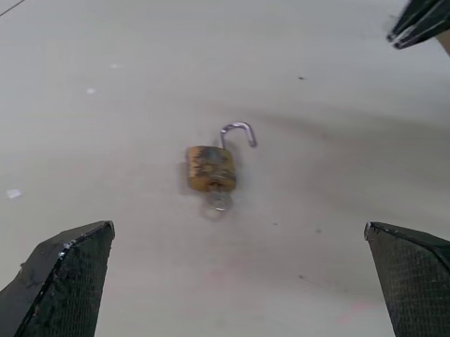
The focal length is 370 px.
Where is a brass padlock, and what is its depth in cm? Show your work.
Location: (210, 174)
Opposite edges: (189, 148), (235, 168)
Size in pixels = √((235 − 189)² + (168 − 148)²) = 50 px
Real size ≈ 2.5 cm
Depth = focal length × real size / size in pixels = 370 × 2.5 / 50 = 18.5 cm
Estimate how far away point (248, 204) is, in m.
0.168
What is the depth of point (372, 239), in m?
0.101
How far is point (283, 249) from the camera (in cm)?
15.2
